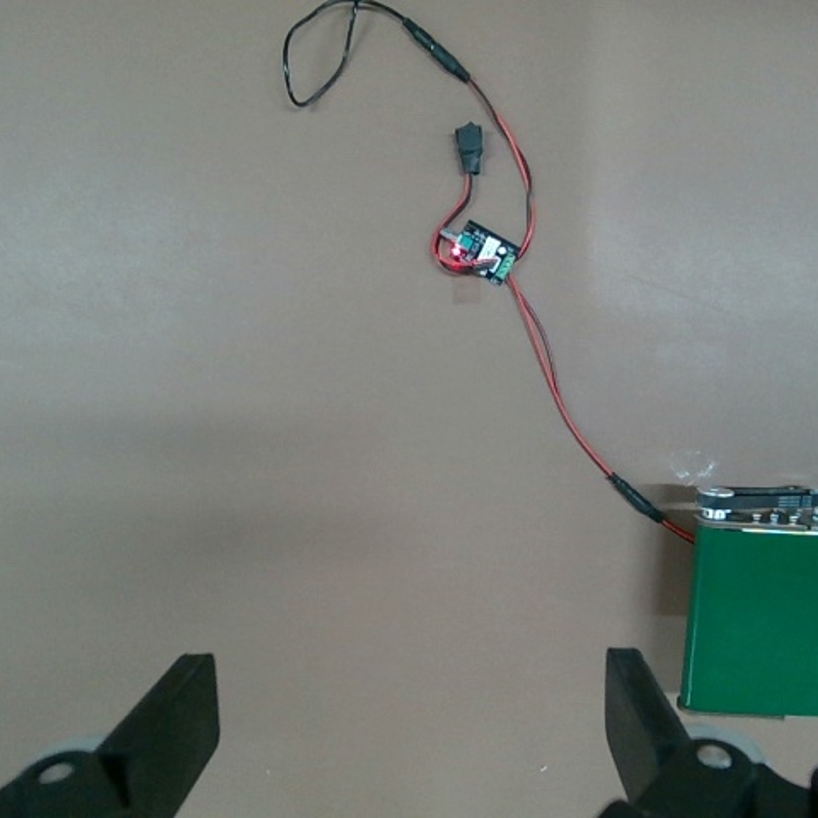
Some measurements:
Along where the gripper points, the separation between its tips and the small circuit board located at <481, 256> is 39.0 cm.
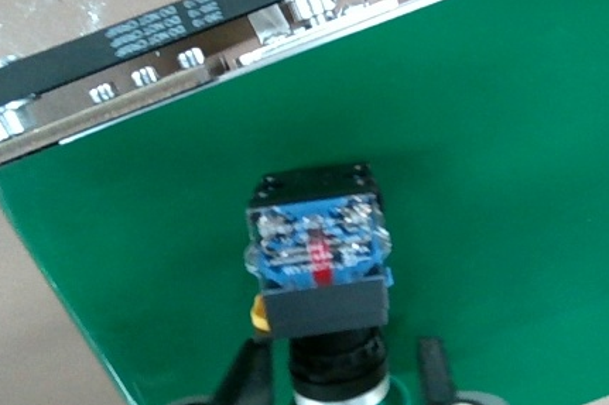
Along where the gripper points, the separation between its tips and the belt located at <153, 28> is 1.0 cm.
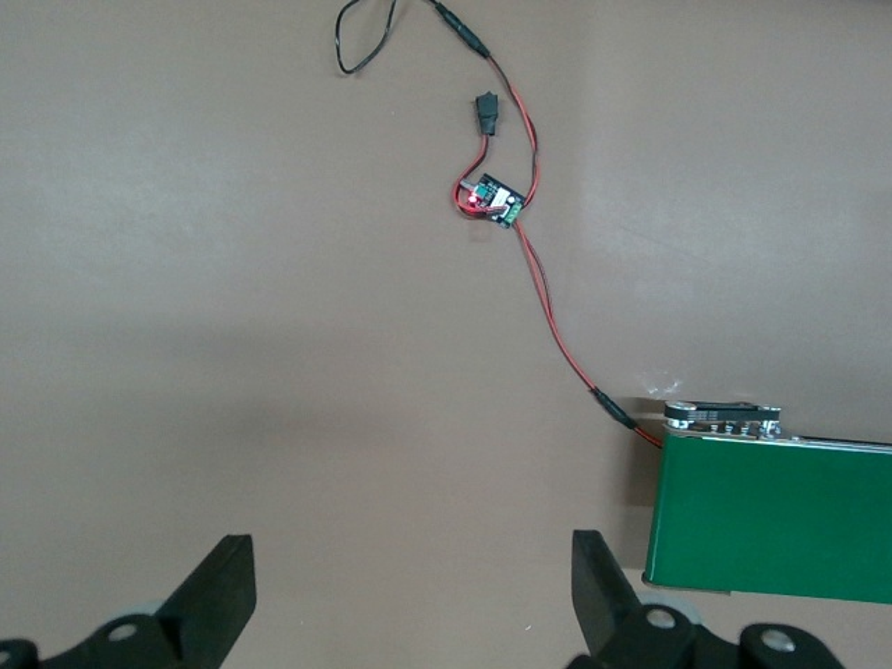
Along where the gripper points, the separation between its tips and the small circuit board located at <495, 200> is 38.3 cm.
